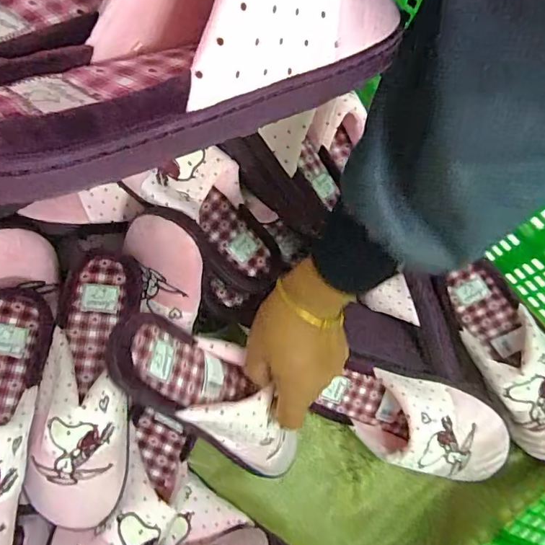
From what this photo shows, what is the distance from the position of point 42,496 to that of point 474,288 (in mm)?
518

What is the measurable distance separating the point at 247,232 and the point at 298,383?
0.170 meters

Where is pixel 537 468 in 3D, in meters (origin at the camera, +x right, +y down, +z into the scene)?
(0.297, 0.219, 0.584)

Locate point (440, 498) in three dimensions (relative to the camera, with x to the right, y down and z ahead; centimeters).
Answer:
(18.6, 25.4, 57.3)

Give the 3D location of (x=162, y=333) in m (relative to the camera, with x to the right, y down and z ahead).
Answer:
(-0.102, 0.054, 0.419)

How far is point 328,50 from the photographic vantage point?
0.192 metres

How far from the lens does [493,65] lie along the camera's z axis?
0.202 m

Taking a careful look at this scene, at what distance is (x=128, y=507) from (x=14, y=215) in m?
0.297

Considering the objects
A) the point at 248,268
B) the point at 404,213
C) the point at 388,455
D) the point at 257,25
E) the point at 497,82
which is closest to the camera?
the point at 257,25

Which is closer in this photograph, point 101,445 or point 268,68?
point 268,68

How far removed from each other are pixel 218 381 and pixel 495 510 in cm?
35.0

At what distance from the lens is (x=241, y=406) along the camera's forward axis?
0.417 m

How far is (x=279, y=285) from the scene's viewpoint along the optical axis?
1.283 feet

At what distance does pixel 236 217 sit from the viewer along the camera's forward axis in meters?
0.480

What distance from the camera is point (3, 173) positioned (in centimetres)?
12.5

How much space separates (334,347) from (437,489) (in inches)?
11.47

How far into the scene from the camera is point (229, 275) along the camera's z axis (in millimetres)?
456

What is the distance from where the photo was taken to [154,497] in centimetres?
43.0

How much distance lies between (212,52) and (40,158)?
0.071m

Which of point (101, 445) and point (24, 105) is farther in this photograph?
point (101, 445)

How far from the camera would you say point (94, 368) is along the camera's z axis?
0.419 meters

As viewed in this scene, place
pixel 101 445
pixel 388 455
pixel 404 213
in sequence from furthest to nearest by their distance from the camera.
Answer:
1. pixel 388 455
2. pixel 101 445
3. pixel 404 213

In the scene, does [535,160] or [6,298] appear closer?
[535,160]
